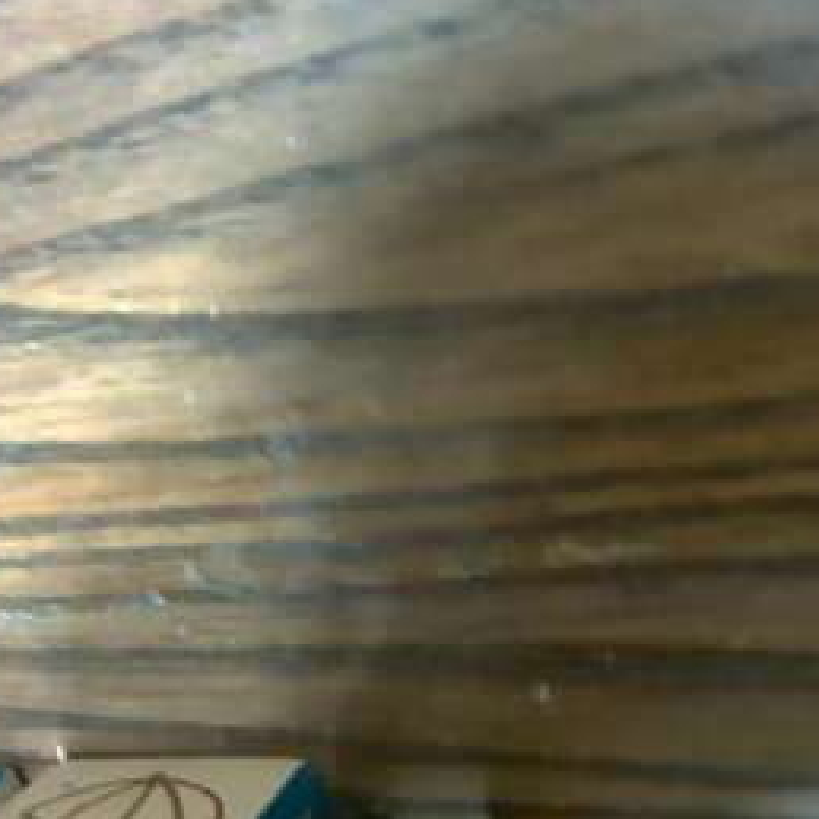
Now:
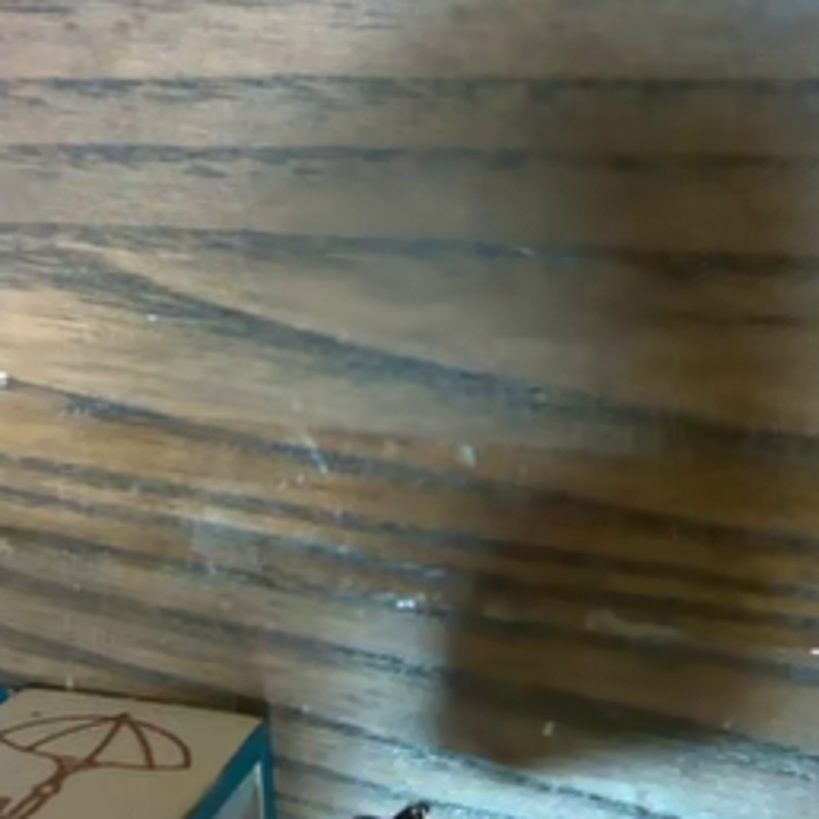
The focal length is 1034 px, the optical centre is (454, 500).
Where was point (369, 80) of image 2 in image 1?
[165, 29]
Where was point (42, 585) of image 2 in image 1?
[8, 653]
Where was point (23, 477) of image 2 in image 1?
out of view
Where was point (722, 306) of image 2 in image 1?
[591, 158]
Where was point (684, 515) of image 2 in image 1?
[619, 410]
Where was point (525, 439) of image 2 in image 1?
[426, 370]
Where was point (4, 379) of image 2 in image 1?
out of view
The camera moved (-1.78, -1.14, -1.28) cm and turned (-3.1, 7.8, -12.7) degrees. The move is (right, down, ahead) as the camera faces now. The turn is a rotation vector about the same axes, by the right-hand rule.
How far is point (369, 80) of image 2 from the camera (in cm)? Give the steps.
Match in image 1: (165, 29)
Lens distortion: small
Without the rotation = (165, 29) rotated by (3.1, -7.8, 12.7) degrees = (124, -135)
Shift in x = 124 - 369 = -245 px
Pixels from centre = 124 - 454 = -330 px
Depth = (focal length * move right - pixels from centre * move ahead) / shift = (1034 * (-1.78) - (-330) * (-1.28)) / (-245) = (-1840.52 - 422.4) / (-245) = -2262.92 / (-245) = 9.2 cm
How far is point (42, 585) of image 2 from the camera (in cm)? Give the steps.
Match in image 1: (8, 653)
Lens distortion: small
Without the rotation = (8, 653) rotated by (3.1, -7.8, 12.7) degrees = (-186, 481)
Shift in x = -186 - 42 = -228 px
Pixels from centre = -186 - 454 = -640 px
Depth = (focal length * move right - pixels from centre * move ahead) / shift = (1034 * (-1.78) - (-640) * (-1.28)) / (-228) = (-1840.52 - 819.2) / (-228) = -2659.72 / (-228) = 11.7 cm
